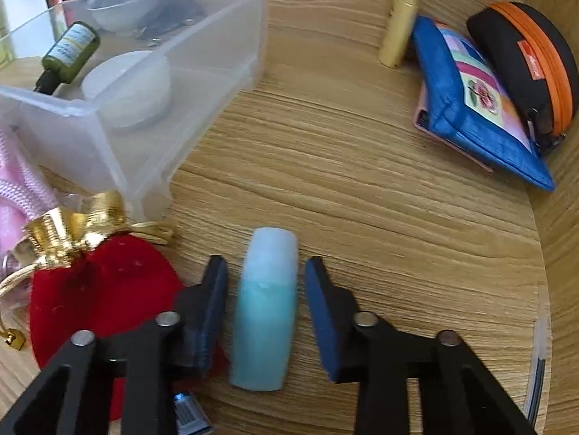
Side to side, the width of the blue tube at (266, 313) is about 2.5 cm.
